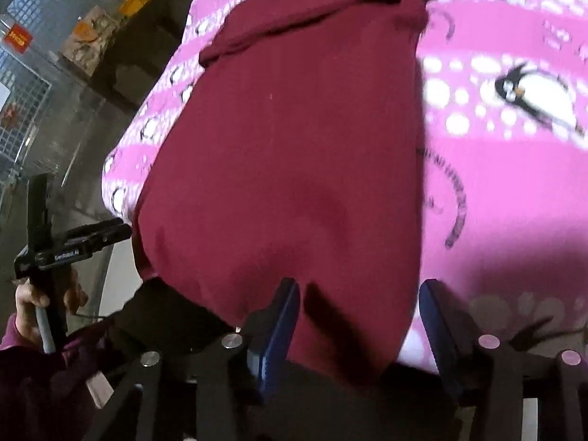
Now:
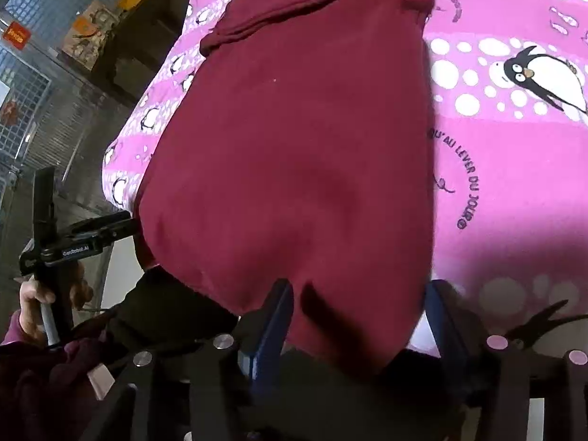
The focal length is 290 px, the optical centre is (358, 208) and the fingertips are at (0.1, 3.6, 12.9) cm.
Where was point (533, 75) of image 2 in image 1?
[524, 93]
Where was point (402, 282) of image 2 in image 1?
[393, 295]
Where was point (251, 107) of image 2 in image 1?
[249, 123]
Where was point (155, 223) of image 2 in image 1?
[155, 234]
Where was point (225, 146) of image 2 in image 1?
[223, 161]
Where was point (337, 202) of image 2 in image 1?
[330, 220]
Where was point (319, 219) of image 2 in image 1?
[313, 236]
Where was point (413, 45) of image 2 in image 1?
[405, 62]
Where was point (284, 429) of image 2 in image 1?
[279, 438]
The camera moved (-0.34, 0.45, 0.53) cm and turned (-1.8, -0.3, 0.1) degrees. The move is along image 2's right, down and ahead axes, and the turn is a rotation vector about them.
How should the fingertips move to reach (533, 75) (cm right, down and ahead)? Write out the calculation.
Match in image 1: (524, 93)
Lens distortion: too large to triangulate
Estimated depth: about 13.0 cm
Right of the camera: about 10.0 cm
Down from the camera: about -7.5 cm
Offset = (right, down, depth) - fingertips = (10.0, -7.5, 13.0) - (0.1, 3.6, 12.9) = (9.9, -11.1, 0.1) cm
Between the fingers? no
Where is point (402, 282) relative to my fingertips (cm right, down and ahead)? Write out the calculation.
Match in image 1: (393, 295)
Lens distortion: small
Without the rotation = (393, 295) rotated by (1.8, 0.3, -0.1) degrees = (394, 285)
Parallax in x = 394 - 402 = -8 px, too small to triangulate
Estimated depth: about 12.5 cm
Right of the camera: about 2.0 cm
Down from the camera: about 3.3 cm
Offset = (right, down, depth) - fingertips = (2.0, 3.3, 12.5) - (0.1, 3.6, 12.9) = (1.9, -0.3, -0.4) cm
Between the fingers? yes
